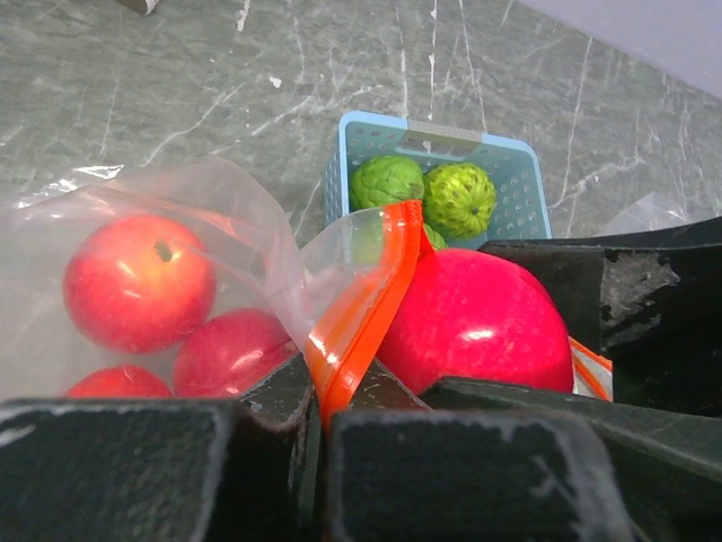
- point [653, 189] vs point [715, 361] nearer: point [715, 361]
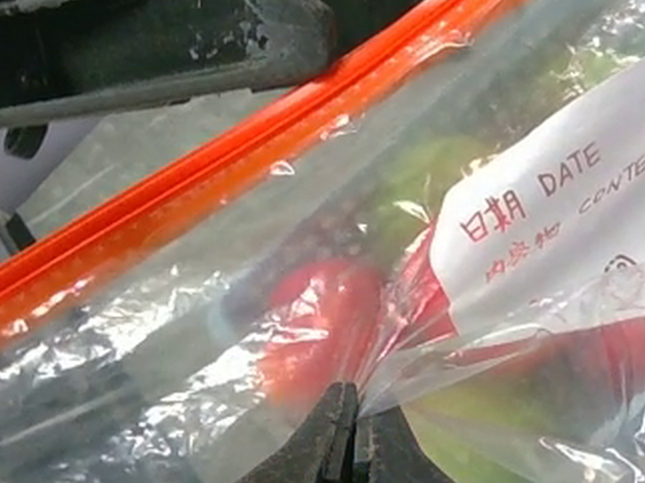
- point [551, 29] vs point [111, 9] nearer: point [551, 29]
